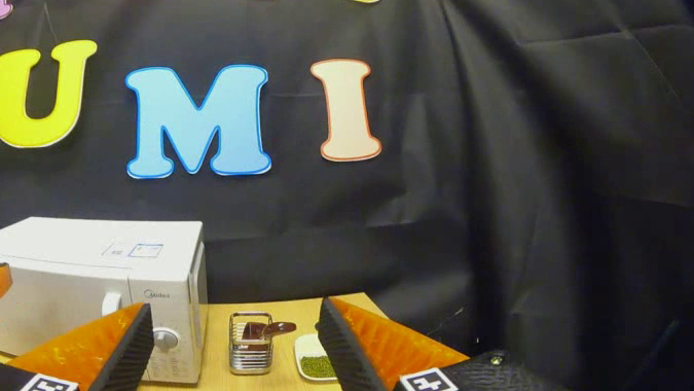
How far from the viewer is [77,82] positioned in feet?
1.776

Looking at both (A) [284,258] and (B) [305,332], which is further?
(A) [284,258]

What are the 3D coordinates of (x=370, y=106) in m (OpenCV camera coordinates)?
(0.073, -0.264, 0.859)

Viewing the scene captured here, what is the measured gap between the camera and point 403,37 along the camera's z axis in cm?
87.9

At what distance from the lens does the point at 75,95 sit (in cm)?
54.3

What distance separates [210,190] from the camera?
2.361 feet

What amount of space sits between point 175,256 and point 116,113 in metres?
0.466

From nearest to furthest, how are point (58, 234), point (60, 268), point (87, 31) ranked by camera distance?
point (60, 268)
point (58, 234)
point (87, 31)

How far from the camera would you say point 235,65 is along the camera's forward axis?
715mm

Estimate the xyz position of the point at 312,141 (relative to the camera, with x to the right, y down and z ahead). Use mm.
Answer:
(-85, -152, 808)

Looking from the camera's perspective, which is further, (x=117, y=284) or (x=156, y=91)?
(x=156, y=91)

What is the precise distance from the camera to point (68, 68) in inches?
20.62

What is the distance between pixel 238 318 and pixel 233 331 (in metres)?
0.038

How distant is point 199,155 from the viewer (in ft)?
2.305

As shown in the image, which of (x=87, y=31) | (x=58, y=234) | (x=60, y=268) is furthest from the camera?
(x=87, y=31)

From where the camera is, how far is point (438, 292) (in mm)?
900

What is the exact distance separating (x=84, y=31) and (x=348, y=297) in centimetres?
105.7

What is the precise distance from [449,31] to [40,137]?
1196mm

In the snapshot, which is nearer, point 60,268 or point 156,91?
point 60,268

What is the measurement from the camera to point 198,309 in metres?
0.447

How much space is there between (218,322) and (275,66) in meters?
0.702

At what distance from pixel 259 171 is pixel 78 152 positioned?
0.452 metres

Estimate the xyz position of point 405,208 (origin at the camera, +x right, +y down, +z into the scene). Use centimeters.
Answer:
(16.4, 4.1, 90.4)
